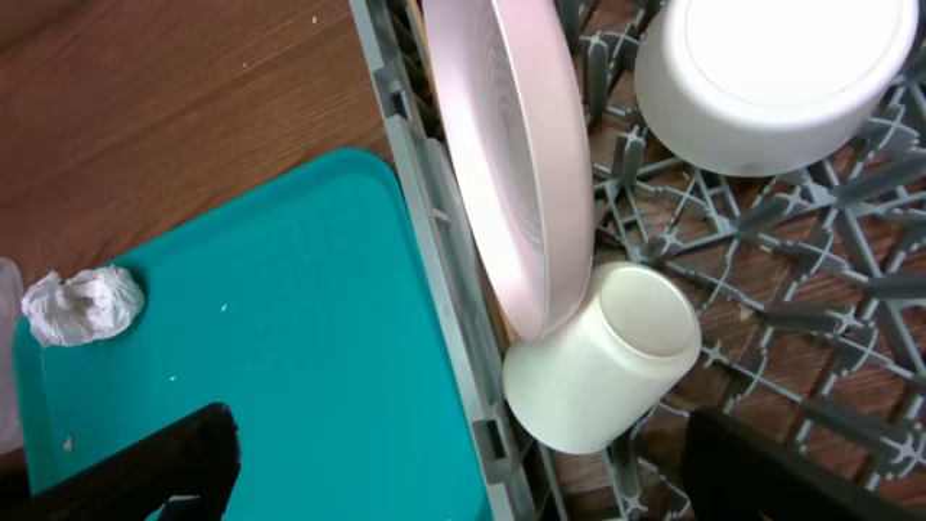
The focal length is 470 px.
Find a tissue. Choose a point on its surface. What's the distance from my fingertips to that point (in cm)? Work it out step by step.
Where the fingertips would meet: pixel (457, 431), depth ≈ 9.5 cm
Tissue: pixel (78, 311), depth ≈ 38.7 cm
Ahead = object depth − fingertip depth = 38.7 − 9.5 = 29.2 cm
Right of the fingertips ≈ -31.6 cm
Down from the fingertips ≈ 1.0 cm
Straight-line distance = √(ahead² + right² + down²) = √(29.2² + (-31.6)² + 1.0²) = 43.0 cm
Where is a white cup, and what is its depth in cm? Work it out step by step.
Pixel: (589, 375)
Opposite edges: (527, 427), (676, 288)
Span in pixels = √((676 − 527)² + (427 − 288)²) = 204 px
Actual span ≈ 9.2 cm
Distance from the camera = focal length × actual span ÷ span in pixels = 470 × 9.2 ÷ 204 = 21.2 cm
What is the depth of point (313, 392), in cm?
35.8
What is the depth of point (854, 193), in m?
0.246
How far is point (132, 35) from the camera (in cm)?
45.6
